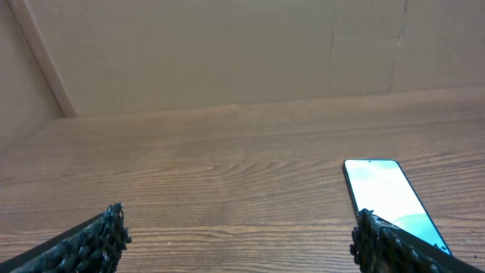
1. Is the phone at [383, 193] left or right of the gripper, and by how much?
Right by 6.8 in
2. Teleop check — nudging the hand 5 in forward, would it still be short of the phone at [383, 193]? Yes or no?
Yes
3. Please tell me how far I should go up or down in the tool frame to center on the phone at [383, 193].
Down by 4.9 in
